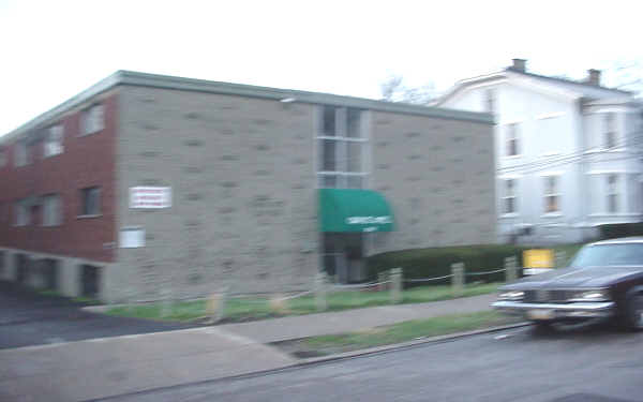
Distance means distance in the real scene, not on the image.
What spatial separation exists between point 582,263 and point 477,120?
12.5 m

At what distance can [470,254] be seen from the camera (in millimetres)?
19578

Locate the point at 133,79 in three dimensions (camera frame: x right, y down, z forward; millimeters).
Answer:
(-4679, -3012, 15938)

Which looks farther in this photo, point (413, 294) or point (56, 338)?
point (413, 294)

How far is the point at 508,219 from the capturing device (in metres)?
31.1

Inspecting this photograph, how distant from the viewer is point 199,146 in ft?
55.6

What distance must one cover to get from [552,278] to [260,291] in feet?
30.1

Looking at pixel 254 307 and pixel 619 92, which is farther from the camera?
pixel 619 92

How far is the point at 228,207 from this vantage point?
17297 mm

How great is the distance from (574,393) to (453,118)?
1671cm

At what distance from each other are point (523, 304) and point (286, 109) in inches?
408

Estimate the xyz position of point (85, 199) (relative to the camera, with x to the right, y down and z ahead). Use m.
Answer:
(-6.85, -0.03, 18.58)

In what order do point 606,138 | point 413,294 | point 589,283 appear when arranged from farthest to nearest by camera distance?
point 606,138 → point 413,294 → point 589,283

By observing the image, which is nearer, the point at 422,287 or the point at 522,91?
the point at 422,287

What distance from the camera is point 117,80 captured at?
51.9 feet

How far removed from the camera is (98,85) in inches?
674

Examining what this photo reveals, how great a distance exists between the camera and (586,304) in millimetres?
9398

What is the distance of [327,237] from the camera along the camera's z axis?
19641 millimetres

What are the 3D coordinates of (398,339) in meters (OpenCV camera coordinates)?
(1.27, 2.29, 10.62)

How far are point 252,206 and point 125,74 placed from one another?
478 centimetres

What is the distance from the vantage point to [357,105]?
20078mm

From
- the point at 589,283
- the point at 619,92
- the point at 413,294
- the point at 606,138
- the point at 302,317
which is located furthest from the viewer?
the point at 619,92

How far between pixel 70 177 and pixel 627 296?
15.9 metres
